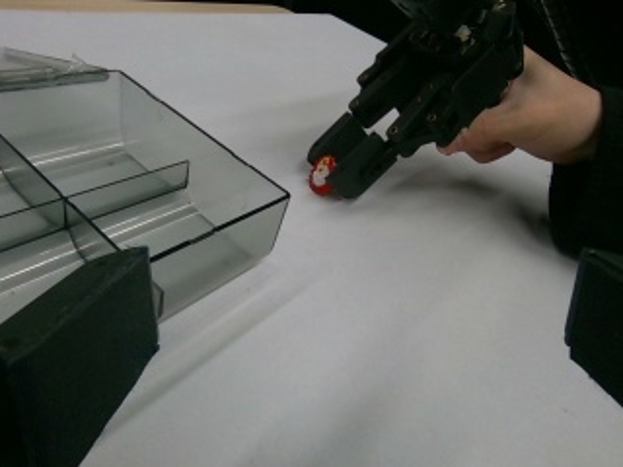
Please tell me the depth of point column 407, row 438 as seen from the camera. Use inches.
The camera is 6.3 inches from point column 407, row 438.
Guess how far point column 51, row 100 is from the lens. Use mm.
Roughly 202 millimeters.
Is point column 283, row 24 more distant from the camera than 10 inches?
yes
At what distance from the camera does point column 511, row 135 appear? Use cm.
Approximately 26.9 centimeters.
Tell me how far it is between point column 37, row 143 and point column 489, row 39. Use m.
Looks like 0.238 meters.
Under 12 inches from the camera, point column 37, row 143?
yes
